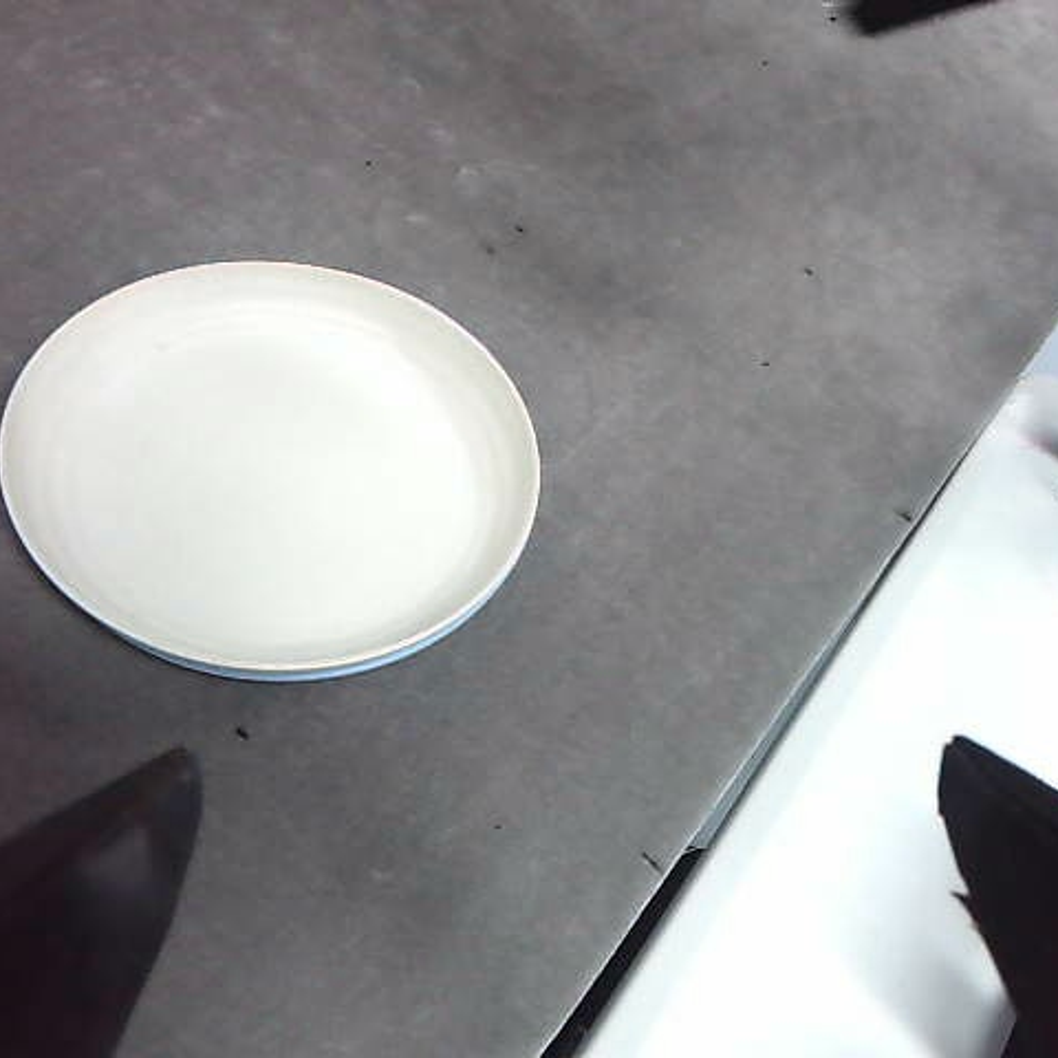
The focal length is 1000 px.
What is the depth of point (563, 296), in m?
0.512
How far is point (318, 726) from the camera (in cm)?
37.4
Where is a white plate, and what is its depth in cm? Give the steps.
Pixel: (272, 463)
Opposite edges: (1, 470), (538, 470)
Span in the image = 538 − 1 = 537 px
Actual span ≈ 21.1 cm
Distance from the camera = focal length × actual span / span in the image = 1000 × 21.1 / 537 = 39.3 cm
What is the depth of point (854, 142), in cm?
63.9
